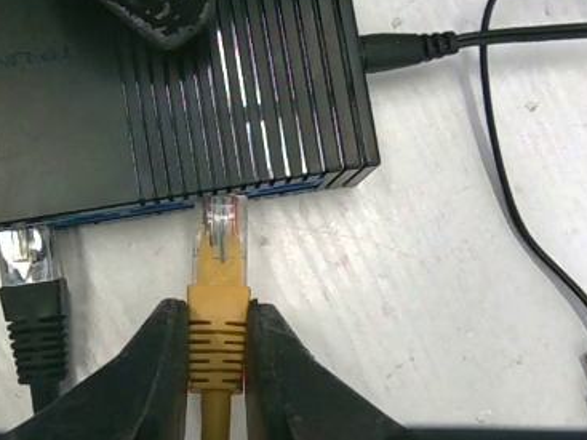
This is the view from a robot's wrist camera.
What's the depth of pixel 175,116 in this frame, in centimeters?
about 14.3 cm
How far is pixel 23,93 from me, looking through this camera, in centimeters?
about 13.9 cm
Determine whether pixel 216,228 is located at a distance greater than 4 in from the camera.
yes
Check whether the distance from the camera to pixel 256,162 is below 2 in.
no
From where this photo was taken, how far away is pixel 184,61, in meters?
about 0.143 m
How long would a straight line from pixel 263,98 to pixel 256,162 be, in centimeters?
about 1.3 cm
